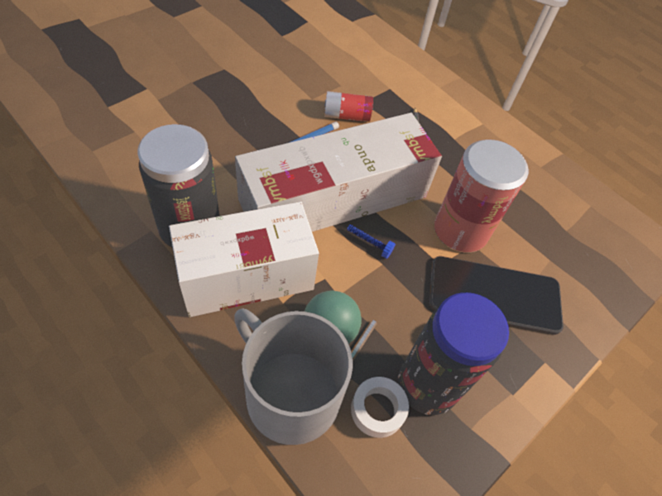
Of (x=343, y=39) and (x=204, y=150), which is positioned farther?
(x=343, y=39)

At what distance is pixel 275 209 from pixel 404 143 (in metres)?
0.17

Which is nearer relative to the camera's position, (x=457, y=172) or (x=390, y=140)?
(x=457, y=172)

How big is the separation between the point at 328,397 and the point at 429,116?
418 mm

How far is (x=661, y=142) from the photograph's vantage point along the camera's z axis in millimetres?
2037

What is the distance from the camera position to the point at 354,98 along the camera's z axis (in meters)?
0.69

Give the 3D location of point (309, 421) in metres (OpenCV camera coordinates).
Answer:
(-0.017, 0.137, 0.422)

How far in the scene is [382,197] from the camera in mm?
613

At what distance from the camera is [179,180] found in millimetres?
485

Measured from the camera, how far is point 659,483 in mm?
1341

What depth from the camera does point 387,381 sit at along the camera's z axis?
504 millimetres

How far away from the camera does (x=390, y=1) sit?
237.6 cm

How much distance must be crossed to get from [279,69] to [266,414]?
1.677 ft

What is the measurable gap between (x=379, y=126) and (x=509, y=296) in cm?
23.7

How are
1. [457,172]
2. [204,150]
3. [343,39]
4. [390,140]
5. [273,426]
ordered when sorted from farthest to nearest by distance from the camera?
[343,39] → [390,140] → [457,172] → [204,150] → [273,426]

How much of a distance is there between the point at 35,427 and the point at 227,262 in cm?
107.1

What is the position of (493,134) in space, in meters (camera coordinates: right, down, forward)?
(0.222, -0.155, 0.729)

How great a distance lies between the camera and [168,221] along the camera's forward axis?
53.3 centimetres

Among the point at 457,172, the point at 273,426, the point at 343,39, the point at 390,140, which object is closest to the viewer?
the point at 273,426

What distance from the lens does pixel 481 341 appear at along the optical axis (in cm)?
40.0

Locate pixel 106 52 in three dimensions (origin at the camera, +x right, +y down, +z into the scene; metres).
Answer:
(-0.313, -0.272, 0.744)

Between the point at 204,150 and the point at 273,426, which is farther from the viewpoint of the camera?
the point at 204,150

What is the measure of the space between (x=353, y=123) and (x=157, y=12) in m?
0.36
